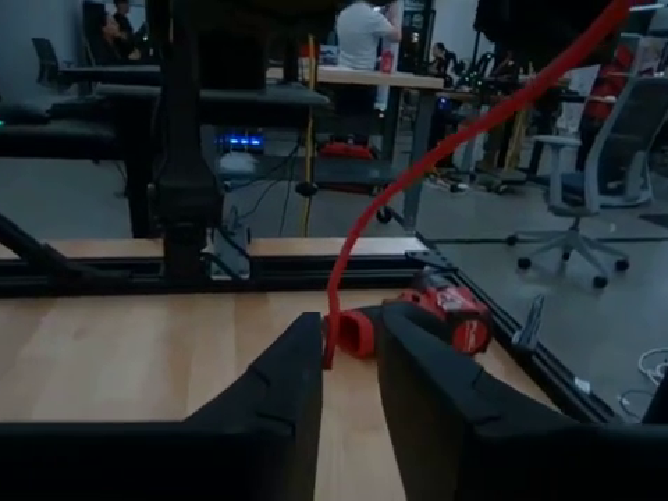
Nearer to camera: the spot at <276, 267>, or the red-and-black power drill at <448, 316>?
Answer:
the red-and-black power drill at <448, 316>
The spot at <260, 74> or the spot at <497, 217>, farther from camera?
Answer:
the spot at <497, 217>
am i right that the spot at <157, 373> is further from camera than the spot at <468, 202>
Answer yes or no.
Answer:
no
